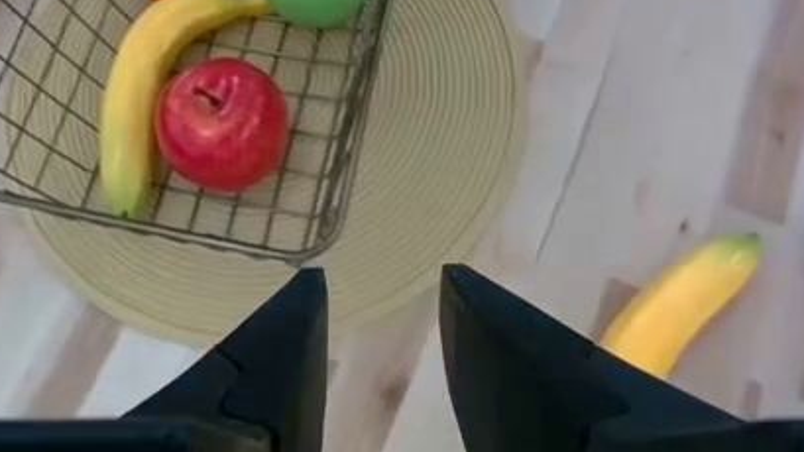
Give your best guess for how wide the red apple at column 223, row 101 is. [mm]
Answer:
~76mm.
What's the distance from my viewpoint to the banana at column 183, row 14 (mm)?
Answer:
~436mm.
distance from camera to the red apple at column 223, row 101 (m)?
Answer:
~0.370m.
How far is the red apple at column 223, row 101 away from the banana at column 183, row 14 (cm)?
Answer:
~10.2cm.
